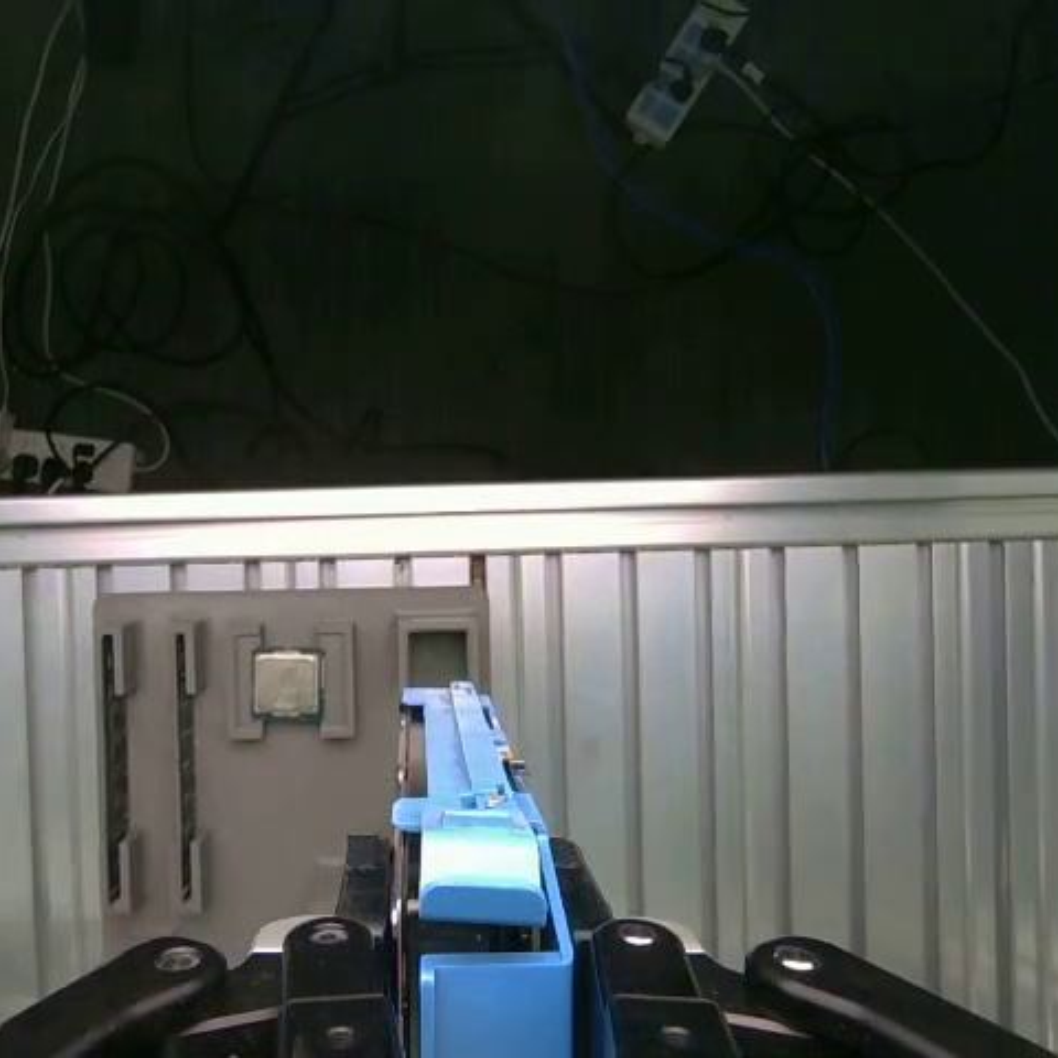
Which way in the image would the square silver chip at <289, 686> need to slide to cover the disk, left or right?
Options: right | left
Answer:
right
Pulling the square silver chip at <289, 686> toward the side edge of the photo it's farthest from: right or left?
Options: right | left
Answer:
right
